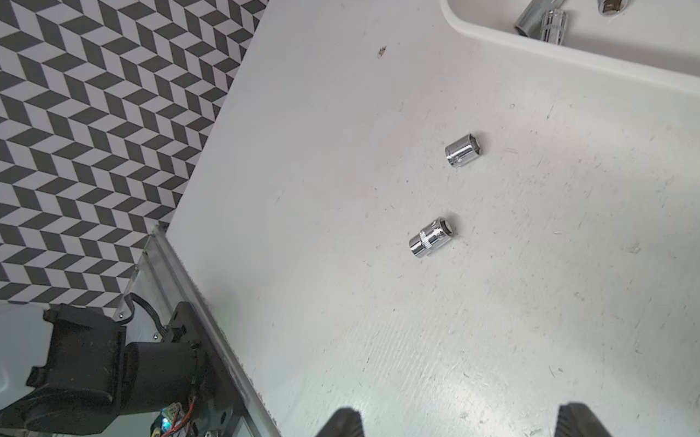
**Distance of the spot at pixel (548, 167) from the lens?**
20.0 cm

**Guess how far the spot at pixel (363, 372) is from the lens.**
27.0 cm

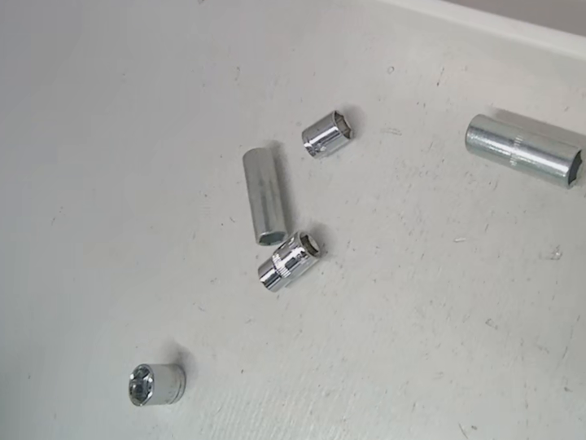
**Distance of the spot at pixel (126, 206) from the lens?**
36.0 cm

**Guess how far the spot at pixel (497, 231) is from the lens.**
21.5 cm

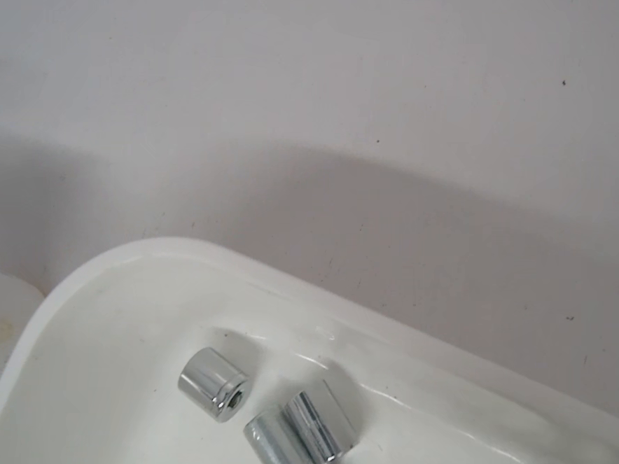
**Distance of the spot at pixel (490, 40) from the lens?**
20.9 cm

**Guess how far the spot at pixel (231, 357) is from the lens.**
18.4 cm

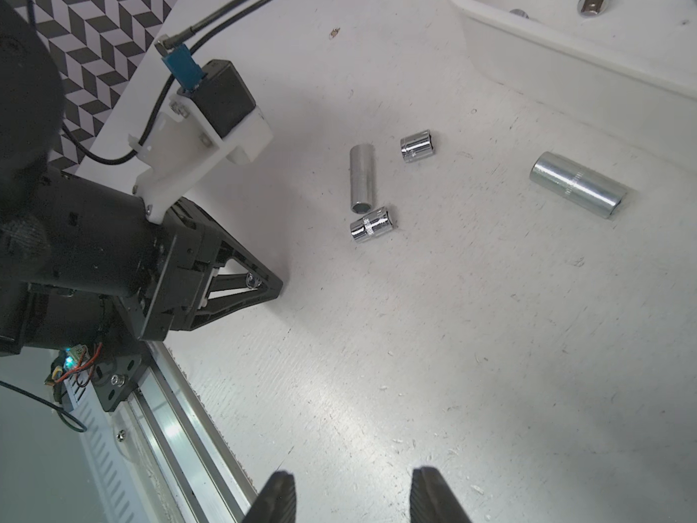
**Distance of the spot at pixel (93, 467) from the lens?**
28.6 cm

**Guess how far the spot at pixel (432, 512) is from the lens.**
7.1 cm

